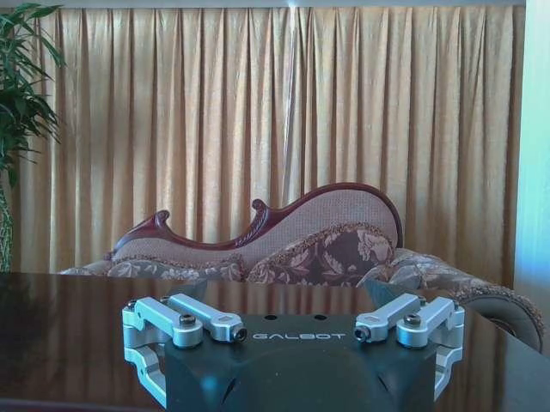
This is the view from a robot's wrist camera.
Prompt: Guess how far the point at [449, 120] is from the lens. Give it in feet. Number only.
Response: 7.8

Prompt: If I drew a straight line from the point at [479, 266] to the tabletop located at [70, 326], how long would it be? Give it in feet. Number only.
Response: 8.6

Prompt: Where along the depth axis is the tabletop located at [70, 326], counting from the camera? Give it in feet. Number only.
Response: 1.6

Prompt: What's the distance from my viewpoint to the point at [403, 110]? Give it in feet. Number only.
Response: 7.9

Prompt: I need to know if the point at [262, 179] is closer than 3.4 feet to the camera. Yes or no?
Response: no

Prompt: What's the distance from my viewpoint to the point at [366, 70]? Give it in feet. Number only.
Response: 8.0

